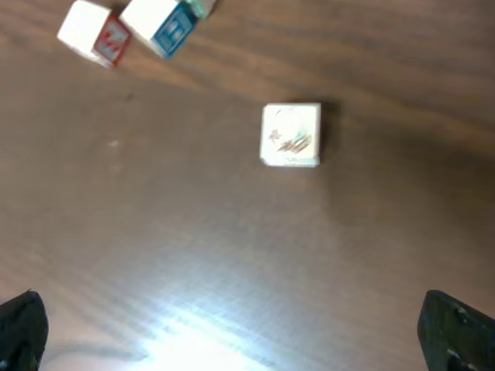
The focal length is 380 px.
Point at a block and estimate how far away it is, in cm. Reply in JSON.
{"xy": [290, 132], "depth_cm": 20.7}
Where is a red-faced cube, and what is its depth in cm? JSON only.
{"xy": [94, 33], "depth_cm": 25.0}
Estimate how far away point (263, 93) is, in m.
0.245
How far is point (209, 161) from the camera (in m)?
0.249
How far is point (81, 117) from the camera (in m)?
0.281
